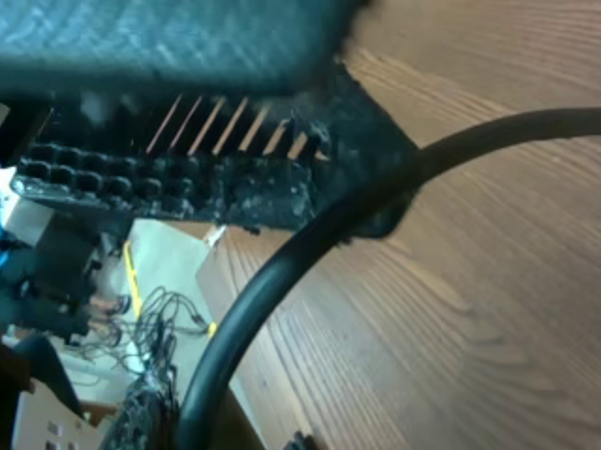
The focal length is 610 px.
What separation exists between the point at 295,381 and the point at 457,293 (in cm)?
21.4

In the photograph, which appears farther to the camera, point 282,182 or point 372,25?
point 372,25

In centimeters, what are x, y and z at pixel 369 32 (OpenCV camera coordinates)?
(9.1, -26.3, 84.2)

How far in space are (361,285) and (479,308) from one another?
146mm

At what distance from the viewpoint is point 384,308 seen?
2.041 ft

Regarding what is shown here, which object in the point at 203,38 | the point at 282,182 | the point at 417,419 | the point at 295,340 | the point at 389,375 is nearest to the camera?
the point at 203,38

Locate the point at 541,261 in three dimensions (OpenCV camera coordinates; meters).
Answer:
(0.183, 0.027, 0.512)

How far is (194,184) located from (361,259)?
572 millimetres

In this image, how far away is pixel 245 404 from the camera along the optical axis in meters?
0.73

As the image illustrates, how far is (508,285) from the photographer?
0.53 meters

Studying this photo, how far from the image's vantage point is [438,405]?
0.53 m

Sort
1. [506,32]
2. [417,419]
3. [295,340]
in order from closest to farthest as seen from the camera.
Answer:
[417,419], [506,32], [295,340]

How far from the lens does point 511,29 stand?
0.63 metres

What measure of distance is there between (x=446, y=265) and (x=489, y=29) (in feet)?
0.85

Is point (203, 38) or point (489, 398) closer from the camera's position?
point (203, 38)

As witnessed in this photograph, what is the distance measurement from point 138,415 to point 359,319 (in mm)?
575

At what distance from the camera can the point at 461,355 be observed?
53.5 cm

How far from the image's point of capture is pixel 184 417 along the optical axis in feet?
0.25

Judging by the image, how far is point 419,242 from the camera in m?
0.62

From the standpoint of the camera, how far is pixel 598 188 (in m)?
0.50

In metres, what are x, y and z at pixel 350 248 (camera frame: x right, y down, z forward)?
(0.052, 0.025, 0.698)

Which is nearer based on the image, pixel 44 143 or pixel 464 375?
pixel 44 143
